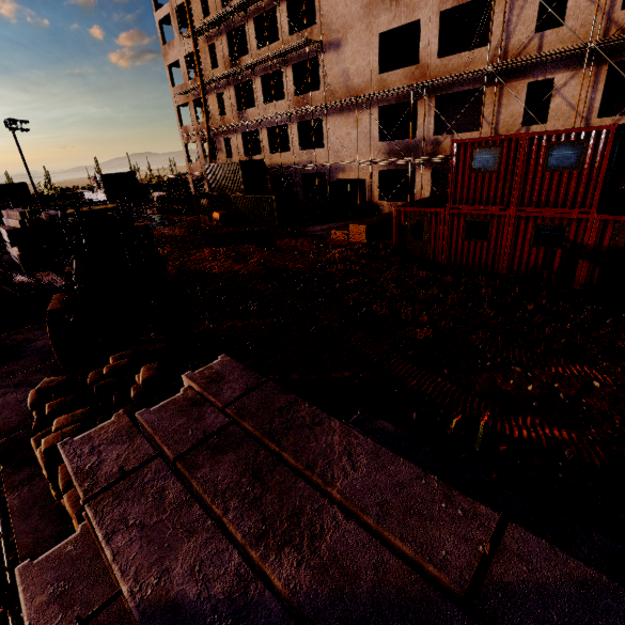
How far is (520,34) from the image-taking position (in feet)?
54.6

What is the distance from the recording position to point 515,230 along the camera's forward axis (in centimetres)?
1287

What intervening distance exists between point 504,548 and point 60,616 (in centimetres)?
312

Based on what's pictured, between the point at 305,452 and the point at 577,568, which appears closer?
the point at 577,568

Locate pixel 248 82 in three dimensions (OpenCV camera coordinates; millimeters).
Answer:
(-6332, -22597, 32959)

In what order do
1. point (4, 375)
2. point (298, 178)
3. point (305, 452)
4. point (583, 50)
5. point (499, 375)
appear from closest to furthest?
point (305, 452) → point (499, 375) → point (4, 375) → point (583, 50) → point (298, 178)

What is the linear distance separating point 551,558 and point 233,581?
1790 mm

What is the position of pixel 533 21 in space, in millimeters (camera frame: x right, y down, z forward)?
(10565, -13920, 16186)

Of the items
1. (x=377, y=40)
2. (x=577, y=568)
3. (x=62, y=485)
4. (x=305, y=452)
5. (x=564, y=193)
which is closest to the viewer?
(x=577, y=568)

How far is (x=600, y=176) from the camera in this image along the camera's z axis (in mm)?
10670

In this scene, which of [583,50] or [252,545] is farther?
[583,50]

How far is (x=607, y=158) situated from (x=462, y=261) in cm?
559

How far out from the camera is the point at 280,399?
3383 mm

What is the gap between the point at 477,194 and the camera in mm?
13389

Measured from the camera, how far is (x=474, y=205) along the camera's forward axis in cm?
1357

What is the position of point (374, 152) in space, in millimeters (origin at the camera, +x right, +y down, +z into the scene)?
(4409, -11492, 24265)

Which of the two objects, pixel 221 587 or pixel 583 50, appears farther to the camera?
pixel 583 50

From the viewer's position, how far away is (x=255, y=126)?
103 ft

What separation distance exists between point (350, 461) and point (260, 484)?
2.30 ft

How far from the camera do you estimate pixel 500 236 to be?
43.7 ft

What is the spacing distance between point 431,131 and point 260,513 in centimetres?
2395

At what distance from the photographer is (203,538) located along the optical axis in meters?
2.20

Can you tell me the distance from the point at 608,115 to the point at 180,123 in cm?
3739
